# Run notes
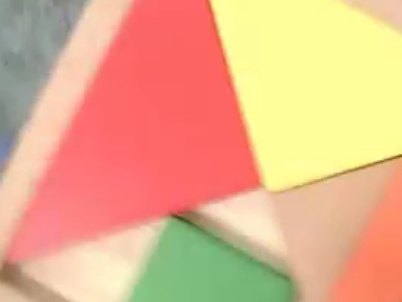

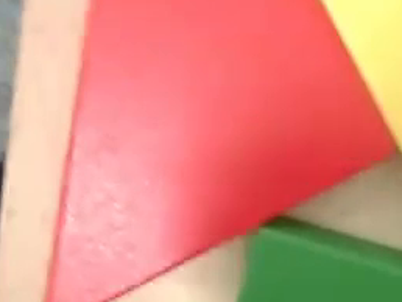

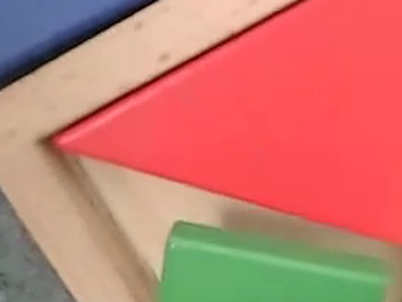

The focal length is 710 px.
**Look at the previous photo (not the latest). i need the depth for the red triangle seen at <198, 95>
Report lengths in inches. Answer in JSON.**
{"result_in": 4.8}

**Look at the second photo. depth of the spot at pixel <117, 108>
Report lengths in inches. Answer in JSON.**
{"result_in": 4.9}

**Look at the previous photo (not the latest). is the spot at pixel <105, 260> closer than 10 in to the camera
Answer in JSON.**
{"result": true}

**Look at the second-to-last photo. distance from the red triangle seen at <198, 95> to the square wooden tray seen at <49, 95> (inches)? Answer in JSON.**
{"result_in": 1.1}

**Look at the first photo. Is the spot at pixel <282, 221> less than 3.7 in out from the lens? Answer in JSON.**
{"result": false}

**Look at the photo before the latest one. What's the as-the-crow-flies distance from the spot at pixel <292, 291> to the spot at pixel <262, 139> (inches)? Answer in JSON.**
{"result_in": 1.2}

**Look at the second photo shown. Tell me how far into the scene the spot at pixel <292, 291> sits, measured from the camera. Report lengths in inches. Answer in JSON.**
{"result_in": 5.1}

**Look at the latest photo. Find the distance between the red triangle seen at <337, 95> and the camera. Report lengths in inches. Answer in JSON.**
{"result_in": 4.8}

